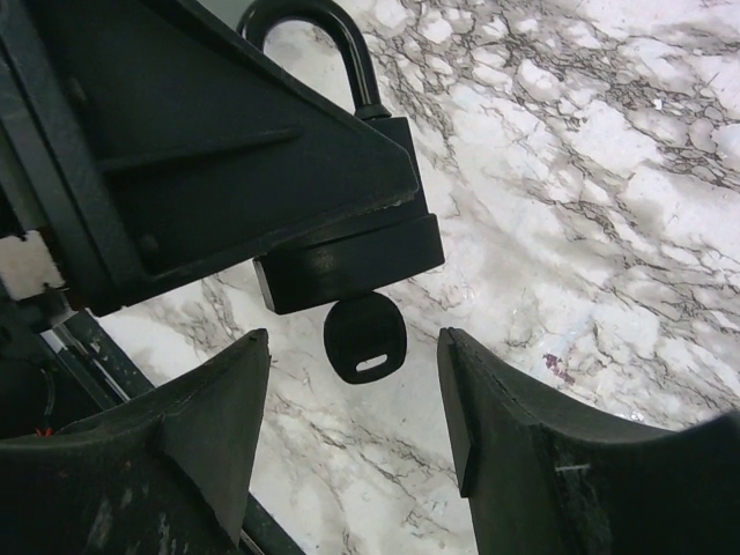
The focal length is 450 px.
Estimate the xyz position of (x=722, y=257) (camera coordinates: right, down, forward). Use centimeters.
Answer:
(22.6, -1.5, 29.1)

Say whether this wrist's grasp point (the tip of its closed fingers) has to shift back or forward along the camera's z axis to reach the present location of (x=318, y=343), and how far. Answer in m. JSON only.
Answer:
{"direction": "forward", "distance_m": 0.182}

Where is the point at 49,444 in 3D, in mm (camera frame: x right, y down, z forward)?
(-44, 22, 61)

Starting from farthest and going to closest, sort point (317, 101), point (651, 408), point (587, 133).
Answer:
point (587, 133) → point (651, 408) → point (317, 101)

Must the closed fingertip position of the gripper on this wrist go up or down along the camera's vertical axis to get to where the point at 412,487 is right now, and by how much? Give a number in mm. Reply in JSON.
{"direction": "down", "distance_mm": 119}

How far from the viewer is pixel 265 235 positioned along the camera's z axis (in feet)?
0.332

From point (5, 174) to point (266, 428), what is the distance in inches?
11.31

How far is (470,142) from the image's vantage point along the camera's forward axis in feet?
1.104

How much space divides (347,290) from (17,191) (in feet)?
0.262

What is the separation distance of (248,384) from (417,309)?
212 mm

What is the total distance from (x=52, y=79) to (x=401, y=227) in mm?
90

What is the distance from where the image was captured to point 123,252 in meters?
0.078

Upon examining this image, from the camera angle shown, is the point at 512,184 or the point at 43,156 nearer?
the point at 43,156

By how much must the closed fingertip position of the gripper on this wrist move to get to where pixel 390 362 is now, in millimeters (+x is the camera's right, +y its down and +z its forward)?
(11, 7, 1)

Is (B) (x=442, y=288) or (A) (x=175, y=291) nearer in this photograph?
(B) (x=442, y=288)

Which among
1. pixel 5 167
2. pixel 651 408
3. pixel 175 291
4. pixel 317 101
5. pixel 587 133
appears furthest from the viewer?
pixel 175 291

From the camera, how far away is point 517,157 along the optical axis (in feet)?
1.076

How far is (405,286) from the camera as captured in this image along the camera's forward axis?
0.327 metres

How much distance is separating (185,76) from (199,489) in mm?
84

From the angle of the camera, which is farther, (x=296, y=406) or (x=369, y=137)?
(x=296, y=406)

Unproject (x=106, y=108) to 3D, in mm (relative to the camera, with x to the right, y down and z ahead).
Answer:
(-52, -34, 88)

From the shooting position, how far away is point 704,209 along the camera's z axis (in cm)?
29.8

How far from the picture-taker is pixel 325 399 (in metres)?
0.323

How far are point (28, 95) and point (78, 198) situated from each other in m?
0.017

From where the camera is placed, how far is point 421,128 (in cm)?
34.6

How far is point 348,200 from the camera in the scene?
11.7 centimetres

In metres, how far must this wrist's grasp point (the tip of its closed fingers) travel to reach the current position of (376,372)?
0.013
